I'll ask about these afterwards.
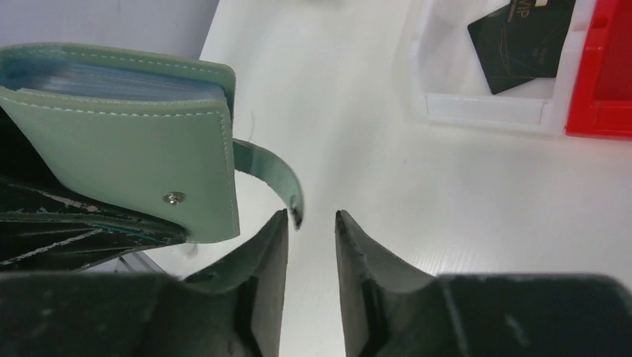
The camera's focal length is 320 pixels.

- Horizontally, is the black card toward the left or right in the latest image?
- right
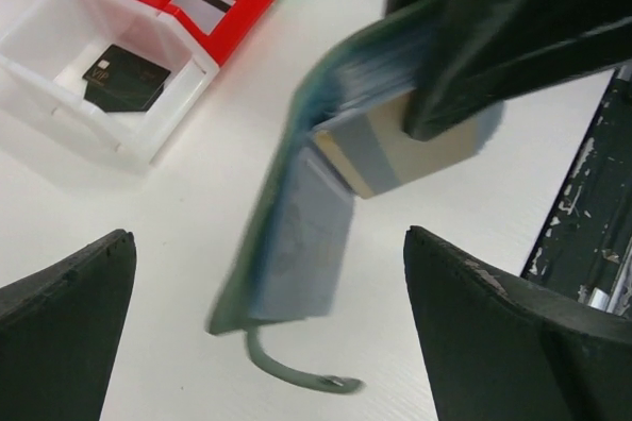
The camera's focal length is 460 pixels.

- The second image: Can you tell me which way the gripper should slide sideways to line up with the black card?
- left
